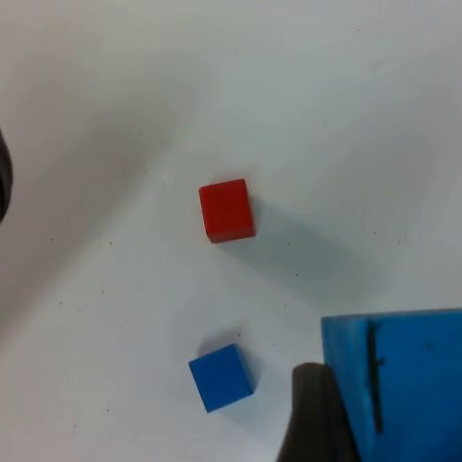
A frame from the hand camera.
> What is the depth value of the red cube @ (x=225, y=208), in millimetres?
approx. 348 millimetres
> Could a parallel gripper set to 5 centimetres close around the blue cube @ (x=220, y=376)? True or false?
true
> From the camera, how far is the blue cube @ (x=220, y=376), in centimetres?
approx. 32.8 centimetres
